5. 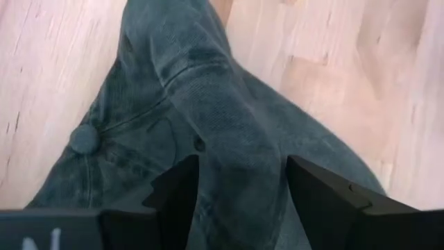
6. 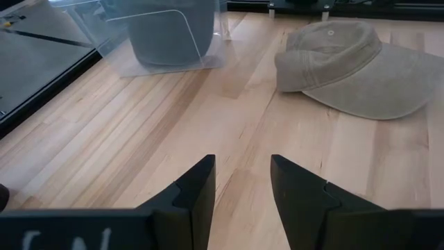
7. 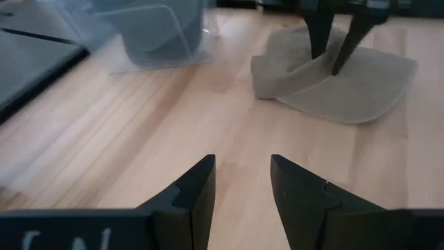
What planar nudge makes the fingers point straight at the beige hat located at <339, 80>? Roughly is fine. Right 0.15 metres, up 0.01 metres.
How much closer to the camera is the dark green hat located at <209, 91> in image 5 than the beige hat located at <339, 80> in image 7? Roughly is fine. 0.21 metres.
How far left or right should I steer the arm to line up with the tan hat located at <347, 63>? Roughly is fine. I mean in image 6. Right 0.15 metres.
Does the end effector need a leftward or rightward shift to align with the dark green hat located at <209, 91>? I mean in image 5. Left.
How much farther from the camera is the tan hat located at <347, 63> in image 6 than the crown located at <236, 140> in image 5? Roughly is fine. 0.20 metres.
